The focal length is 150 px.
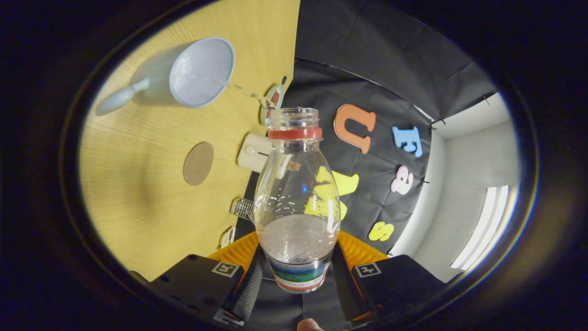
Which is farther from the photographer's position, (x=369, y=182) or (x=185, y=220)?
(x=369, y=182)

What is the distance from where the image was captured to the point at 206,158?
1.134 feet

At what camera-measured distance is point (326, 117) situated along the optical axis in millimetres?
859

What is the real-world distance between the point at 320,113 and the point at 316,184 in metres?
0.87

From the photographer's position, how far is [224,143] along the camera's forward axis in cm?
41.7

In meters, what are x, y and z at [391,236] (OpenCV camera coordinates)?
(0.841, 0.675, 1.061)

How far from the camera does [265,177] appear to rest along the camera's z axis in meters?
0.10

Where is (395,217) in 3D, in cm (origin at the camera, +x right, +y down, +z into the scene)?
(83.3, 45.6, 104.2)

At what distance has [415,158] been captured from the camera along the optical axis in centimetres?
102.7

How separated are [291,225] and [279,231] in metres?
0.01

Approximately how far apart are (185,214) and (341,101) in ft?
3.44

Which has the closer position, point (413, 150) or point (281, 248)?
point (281, 248)

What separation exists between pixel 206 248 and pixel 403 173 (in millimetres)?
1377

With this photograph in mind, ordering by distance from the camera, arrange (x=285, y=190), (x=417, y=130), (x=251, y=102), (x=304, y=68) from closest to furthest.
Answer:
(x=285, y=190)
(x=251, y=102)
(x=304, y=68)
(x=417, y=130)

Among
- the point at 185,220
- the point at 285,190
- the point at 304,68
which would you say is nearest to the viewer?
the point at 285,190

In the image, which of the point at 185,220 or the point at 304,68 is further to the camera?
the point at 304,68

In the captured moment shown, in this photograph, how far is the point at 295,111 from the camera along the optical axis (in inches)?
3.23

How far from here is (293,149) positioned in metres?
0.09

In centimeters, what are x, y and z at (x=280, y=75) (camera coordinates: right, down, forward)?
(-9.0, -54.3, 59.9)

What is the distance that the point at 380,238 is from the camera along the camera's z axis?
1036mm

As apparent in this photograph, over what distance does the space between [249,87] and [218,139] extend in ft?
0.75

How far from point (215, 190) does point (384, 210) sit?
1.14m

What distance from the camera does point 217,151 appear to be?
39.6cm
